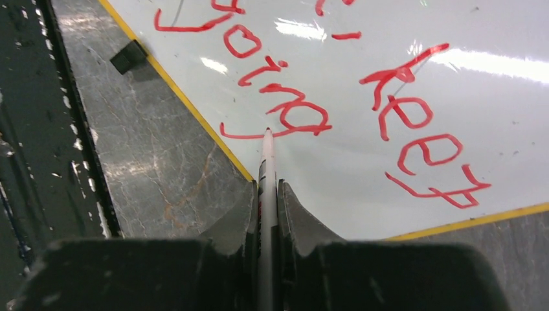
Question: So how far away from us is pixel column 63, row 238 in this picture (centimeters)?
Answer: 22.8 cm

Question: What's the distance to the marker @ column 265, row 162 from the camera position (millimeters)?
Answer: 163 mm

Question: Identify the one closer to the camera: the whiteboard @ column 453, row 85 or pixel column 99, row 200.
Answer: the whiteboard @ column 453, row 85

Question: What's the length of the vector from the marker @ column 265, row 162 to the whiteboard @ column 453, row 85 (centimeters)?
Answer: 11.1 cm

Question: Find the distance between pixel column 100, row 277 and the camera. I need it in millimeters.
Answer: 33 mm

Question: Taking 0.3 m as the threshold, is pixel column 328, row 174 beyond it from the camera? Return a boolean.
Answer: false

